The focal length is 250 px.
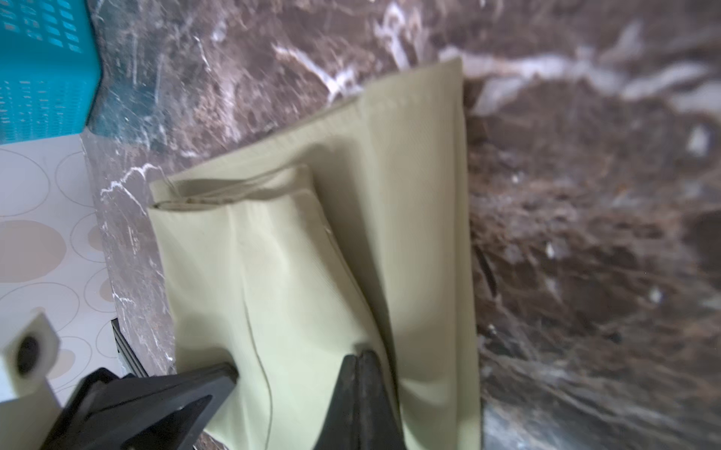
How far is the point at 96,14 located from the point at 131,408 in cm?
36.0

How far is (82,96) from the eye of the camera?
11.97 inches

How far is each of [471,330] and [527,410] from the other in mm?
28

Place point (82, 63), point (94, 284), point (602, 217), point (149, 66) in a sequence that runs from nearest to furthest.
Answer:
1. point (602, 217)
2. point (149, 66)
3. point (82, 63)
4. point (94, 284)

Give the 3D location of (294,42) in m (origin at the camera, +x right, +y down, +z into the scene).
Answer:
(-0.029, -0.075, 0.112)

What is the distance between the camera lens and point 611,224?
0.062 meters

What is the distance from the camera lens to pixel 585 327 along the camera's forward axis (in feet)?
0.224

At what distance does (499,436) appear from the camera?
0.087 m

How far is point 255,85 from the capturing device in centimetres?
13.3

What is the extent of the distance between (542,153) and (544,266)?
0.096 feet

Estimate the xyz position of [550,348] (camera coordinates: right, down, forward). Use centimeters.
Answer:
(5.6, 3.4, 7.4)

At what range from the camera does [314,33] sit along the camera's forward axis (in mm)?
105

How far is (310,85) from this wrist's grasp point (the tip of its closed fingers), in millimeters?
111

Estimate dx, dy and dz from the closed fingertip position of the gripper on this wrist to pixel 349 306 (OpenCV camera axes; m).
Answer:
(-0.003, -0.020, 0.003)

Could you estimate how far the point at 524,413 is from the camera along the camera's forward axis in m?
0.081

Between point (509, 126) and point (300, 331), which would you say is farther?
point (300, 331)

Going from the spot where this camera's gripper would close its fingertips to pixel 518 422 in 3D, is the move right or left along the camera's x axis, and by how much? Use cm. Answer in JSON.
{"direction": "right", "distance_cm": 5.3}

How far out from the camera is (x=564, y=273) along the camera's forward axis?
6.9 cm

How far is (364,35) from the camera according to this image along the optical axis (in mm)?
92

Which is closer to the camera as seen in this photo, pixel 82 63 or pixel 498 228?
pixel 498 228

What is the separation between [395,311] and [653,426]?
7.0 cm

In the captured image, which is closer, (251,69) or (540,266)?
(540,266)

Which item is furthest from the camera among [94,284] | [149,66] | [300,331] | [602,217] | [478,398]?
[94,284]

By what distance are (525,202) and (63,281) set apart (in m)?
0.763

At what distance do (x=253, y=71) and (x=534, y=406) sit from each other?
17.8 cm

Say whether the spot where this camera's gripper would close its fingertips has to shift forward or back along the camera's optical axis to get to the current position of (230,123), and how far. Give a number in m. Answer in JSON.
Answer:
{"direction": "forward", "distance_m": 0.059}

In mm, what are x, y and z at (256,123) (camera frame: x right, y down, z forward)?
(-57, -51, 138)
